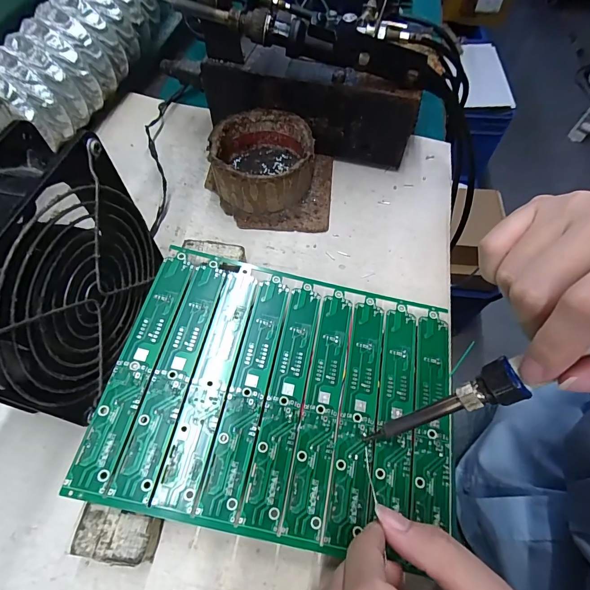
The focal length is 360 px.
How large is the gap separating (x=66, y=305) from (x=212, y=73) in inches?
9.00

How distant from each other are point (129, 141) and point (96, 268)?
0.691 ft

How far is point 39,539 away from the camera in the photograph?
0.19 m

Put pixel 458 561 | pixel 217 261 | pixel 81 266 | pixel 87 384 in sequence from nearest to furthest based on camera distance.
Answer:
pixel 458 561 → pixel 81 266 → pixel 87 384 → pixel 217 261

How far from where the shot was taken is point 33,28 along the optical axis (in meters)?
0.29

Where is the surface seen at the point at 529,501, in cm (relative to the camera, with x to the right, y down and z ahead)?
(18.3, 16.1, 27.9)

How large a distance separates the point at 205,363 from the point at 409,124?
238mm

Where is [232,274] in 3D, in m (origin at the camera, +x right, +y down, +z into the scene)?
(-0.041, -0.014, 0.237)

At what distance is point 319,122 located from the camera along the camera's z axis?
0.30 m

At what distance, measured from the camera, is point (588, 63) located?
5.578 feet

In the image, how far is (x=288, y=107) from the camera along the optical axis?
0.30 m

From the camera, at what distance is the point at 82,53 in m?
0.31

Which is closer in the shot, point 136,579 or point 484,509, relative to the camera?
point 136,579

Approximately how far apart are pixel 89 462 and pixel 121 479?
18 mm

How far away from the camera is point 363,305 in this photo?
0.24m

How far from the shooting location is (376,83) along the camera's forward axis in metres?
0.27

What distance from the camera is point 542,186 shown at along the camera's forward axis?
147.7 cm

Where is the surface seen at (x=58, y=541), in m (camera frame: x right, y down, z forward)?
(-0.124, 0.129, 0.188)

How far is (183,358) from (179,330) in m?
0.02

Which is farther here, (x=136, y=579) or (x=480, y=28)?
(x=480, y=28)

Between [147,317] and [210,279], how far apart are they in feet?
0.15

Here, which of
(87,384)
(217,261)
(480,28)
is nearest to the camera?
(87,384)

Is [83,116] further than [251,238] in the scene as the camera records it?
Yes
